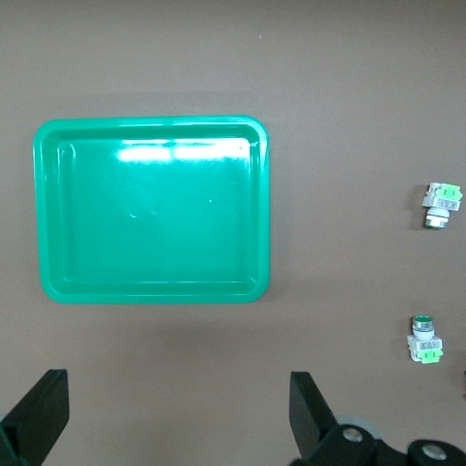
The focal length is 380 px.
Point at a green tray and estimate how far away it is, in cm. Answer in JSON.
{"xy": [152, 210], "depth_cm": 56.2}
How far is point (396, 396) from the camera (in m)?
0.58
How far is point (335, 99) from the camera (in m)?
0.54
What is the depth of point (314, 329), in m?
0.57
